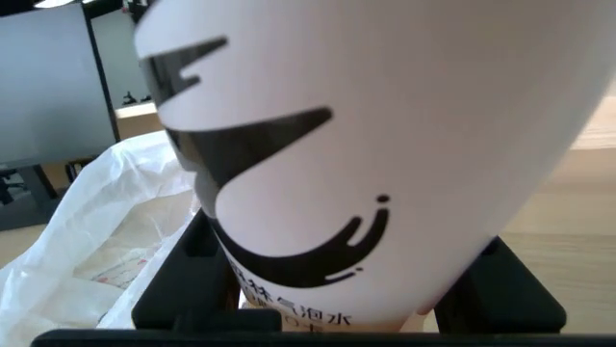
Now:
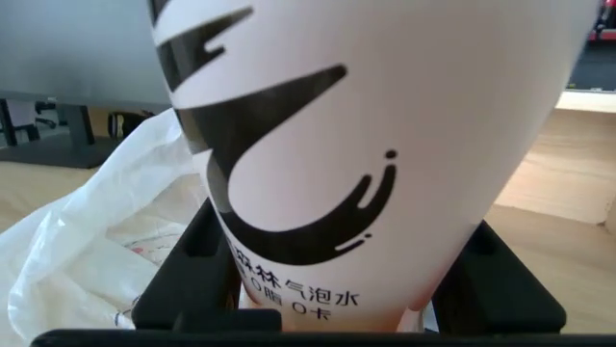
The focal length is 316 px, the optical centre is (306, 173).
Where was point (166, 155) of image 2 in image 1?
[116, 192]
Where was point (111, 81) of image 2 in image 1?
[54, 135]
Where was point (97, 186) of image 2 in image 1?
[52, 235]
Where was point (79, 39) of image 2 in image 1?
[13, 103]
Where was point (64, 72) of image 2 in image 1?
[7, 138]
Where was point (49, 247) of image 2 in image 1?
[17, 296]
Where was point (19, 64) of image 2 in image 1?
out of view
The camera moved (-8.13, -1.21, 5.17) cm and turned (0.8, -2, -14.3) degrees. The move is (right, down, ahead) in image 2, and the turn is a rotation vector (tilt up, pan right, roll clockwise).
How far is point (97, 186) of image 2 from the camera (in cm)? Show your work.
In image 1: (52, 235)
Lens distortion: small
Without the rotation = (52, 235) rotated by (-0.8, 2, 14.3) degrees = (62, 176)
Parallax in x = 62 - 97 = -35 px
Pixels from centre = 62 - 306 = -244 px
Depth = (focal length * move right - pixels from centre * move ahead) / parallax = (316 * (-8.13) - (-244) * 5.17) / (-35) = (-2569.08 - (-1261.48)) / (-35) = -1307.6 / (-35) = 37.4 cm
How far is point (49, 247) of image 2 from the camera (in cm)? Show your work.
In image 1: (17, 296)
Lens distortion: small
Without the rotation = (17, 296) rotated by (-0.8, 2, 14.3) degrees = (14, 225)
Parallax in x = 14 - 49 = -35 px
Pixels from centre = 14 - 306 = -292 px
Depth = (focal length * move right - pixels from centre * move ahead) / parallax = (316 * (-8.13) - (-292) * 5.17) / (-35) = (-2569.08 - (-1509.64)) / (-35) = -1059.44 / (-35) = 30.3 cm
